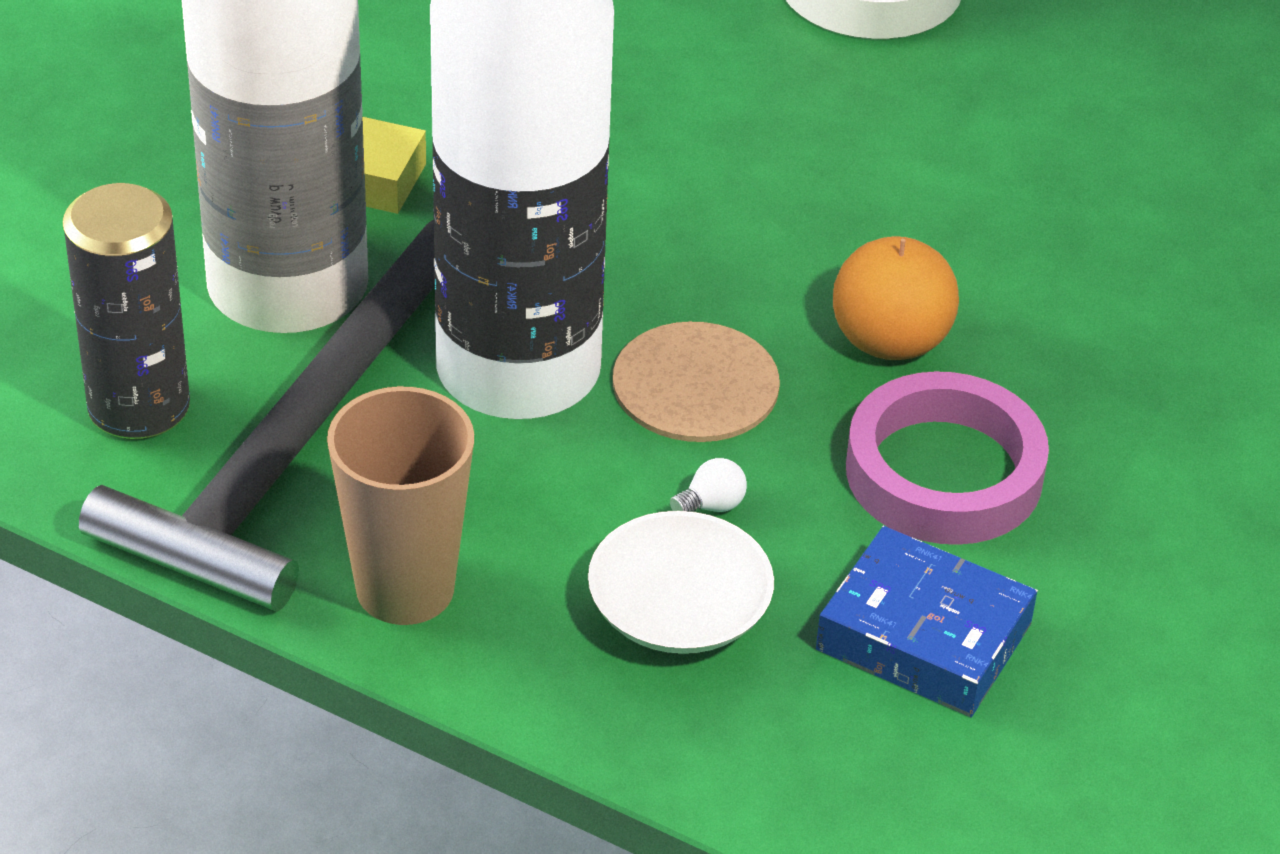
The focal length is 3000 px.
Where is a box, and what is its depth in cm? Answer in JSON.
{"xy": [926, 620], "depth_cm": 144.2}
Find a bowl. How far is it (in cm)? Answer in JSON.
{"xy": [680, 581], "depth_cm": 148.5}
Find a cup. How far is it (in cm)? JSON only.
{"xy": [408, 519], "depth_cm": 140.0}
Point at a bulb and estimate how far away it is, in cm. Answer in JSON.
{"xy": [713, 488], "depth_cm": 150.7}
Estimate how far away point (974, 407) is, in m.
1.566
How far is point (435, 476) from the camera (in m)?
1.457
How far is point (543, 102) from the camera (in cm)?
142.4
